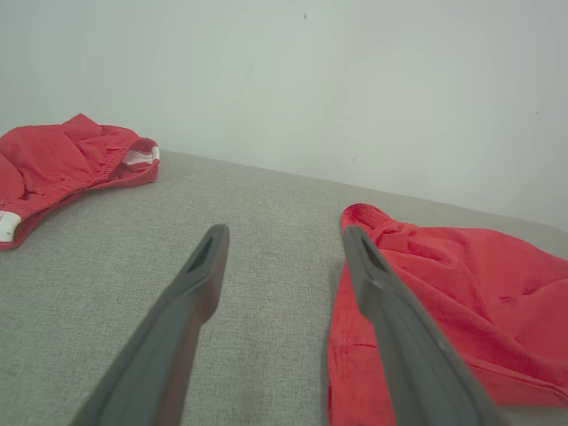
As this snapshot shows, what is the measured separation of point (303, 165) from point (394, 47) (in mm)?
292

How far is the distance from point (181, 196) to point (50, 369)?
210 mm

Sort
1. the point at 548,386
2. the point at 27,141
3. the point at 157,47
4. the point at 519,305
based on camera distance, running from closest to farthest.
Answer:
the point at 548,386, the point at 519,305, the point at 27,141, the point at 157,47

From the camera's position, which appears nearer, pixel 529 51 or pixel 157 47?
pixel 157 47

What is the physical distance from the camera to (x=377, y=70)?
0.59 metres

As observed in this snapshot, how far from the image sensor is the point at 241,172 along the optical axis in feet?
1.44

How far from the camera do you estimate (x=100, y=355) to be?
17.4 cm

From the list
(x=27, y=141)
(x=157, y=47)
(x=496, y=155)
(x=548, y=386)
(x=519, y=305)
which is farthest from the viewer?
(x=496, y=155)

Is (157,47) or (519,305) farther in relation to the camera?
(157,47)

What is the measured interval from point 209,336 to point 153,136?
54.1cm

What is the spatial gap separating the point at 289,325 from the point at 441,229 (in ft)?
0.84

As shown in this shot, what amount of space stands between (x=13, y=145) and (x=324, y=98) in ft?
1.70

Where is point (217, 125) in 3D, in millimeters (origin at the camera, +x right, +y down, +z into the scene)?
(-142, -189, 617)

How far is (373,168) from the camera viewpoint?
2.273ft

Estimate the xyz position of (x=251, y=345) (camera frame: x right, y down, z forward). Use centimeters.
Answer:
(-2.3, 9.5, 20.0)

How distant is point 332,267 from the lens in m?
0.28

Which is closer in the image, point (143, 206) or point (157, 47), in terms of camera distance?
point (143, 206)

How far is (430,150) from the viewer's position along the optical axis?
26.88 inches

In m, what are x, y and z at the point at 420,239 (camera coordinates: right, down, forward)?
(0.154, 0.030, 0.325)

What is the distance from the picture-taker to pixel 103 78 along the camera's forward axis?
557 mm

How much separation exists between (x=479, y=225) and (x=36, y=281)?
1.873 feet

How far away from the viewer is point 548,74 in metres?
0.62

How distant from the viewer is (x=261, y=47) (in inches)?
21.92
